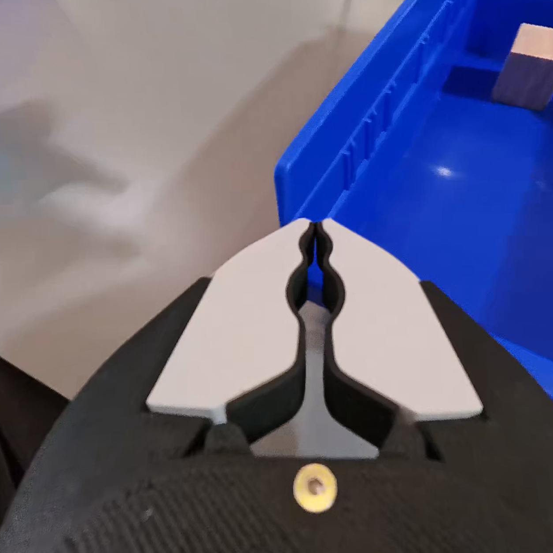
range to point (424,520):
1.9 inches
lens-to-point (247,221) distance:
9.3 inches
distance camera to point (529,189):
8.3 inches
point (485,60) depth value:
10.5 inches
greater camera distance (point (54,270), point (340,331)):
Point (54,270)
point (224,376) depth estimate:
2.9 inches
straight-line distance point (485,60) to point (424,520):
13.7 inches
